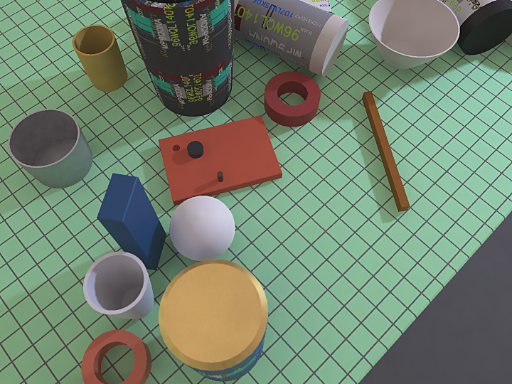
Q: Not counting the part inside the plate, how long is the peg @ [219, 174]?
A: 11mm.
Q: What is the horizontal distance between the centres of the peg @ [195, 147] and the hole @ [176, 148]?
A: 20mm.
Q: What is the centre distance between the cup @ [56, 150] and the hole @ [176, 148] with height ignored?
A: 114mm.
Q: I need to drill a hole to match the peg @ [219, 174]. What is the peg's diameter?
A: 6mm.
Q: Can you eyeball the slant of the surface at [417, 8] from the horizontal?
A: 63°.
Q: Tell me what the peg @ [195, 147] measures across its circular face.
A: 16mm.
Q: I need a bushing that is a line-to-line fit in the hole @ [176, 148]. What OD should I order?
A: 8mm.
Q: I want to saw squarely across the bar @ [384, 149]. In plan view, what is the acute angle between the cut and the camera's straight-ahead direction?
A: 81°.
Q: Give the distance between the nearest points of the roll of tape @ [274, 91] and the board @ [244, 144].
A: 9mm.
